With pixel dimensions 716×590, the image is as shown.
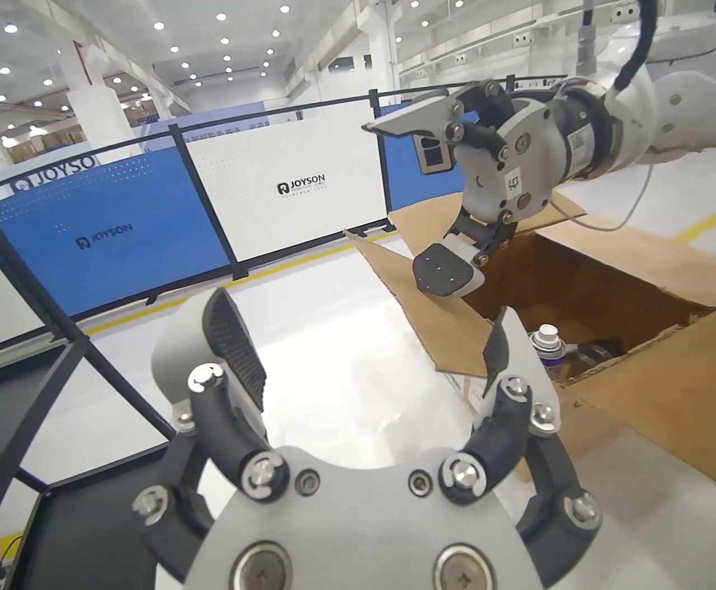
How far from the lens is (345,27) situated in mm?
4889

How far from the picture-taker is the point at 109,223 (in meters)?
1.834

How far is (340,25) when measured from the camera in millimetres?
4945

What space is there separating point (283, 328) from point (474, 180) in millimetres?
1609

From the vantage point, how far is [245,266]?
7.816ft

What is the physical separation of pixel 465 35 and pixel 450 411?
738.8 cm

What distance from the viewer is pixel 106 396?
1.367 meters

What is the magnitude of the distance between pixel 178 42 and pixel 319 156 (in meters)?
4.658

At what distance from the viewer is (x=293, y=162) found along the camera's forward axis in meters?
2.136

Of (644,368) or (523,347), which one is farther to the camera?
(644,368)

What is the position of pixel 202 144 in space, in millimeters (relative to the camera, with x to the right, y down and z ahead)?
(-1168, -1079, 1849)

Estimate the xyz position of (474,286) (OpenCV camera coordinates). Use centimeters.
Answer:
(8.0, -0.6, 19.5)

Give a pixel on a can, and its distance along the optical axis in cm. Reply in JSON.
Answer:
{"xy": [546, 336], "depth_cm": 28.1}

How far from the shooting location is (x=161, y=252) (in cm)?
206.7

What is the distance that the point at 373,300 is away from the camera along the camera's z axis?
176.6cm

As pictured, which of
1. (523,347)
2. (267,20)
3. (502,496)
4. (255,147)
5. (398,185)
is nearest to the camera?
(523,347)

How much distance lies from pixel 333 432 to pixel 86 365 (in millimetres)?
2178

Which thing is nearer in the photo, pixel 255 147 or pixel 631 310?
pixel 631 310
